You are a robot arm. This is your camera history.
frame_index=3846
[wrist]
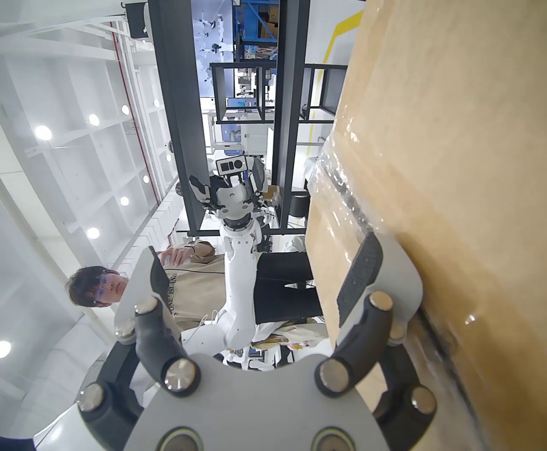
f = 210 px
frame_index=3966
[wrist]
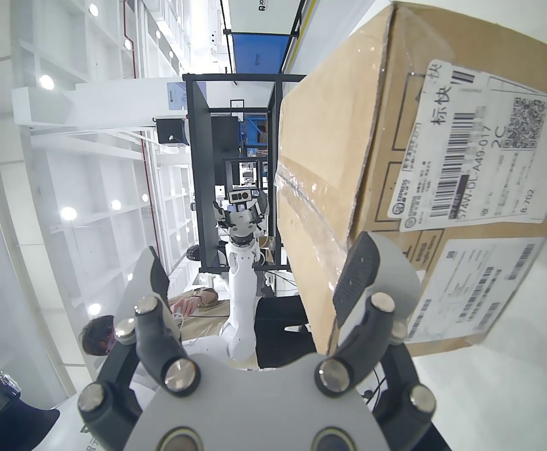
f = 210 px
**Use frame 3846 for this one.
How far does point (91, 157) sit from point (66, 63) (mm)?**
The straight-line distance between point (66, 63) and point (91, 157) is 1634 mm.

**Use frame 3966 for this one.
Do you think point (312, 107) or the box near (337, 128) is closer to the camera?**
Comparing how far point (312, 107) and the box near (337, 128) are from the camera, the nearer is the box near (337, 128).

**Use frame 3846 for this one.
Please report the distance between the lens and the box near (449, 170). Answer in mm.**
The box near (449, 170) has a depth from the camera of 69 mm.

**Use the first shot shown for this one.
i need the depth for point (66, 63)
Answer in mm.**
The camera sees point (66, 63) at a depth of 3102 mm.

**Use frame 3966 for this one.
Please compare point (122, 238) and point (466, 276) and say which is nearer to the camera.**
Comparing point (122, 238) with point (466, 276), the nearer to the camera is point (466, 276).

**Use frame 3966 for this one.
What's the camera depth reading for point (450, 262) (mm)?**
Point (450, 262) is at a depth of 131 mm.

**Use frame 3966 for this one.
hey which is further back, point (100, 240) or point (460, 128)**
Of point (100, 240) and point (460, 128), the camera is farther from point (100, 240).

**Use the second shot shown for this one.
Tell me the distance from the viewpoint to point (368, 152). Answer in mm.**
The z-distance from the camera to point (368, 152) is 104 mm.

